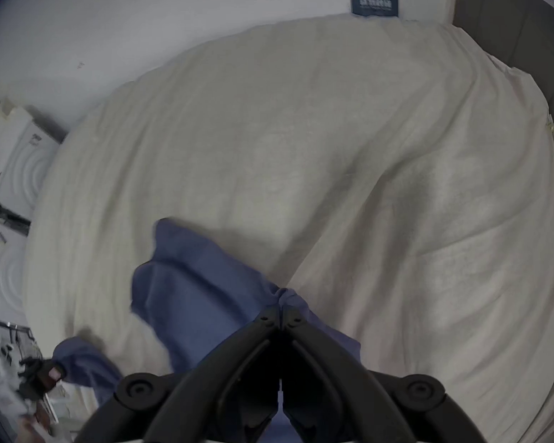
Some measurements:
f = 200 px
is point 278,89 more distant from the lens than point 282,176
Answer: Yes
farther from camera: point 408,303 or point 204,273?
Answer: Point 204,273
Answer this for the image: point 380,130 closer to the camera than point 433,169?
Answer: No
What is the Euclidean distance between point 380,130 and point 408,303, in cm?
Answer: 17.8 cm
is the camera less than 26 cm away from point 356,144
Answer: Yes
Next, the distance between point 278,89 and point 204,273. (in cm)
Answer: 26.9 cm
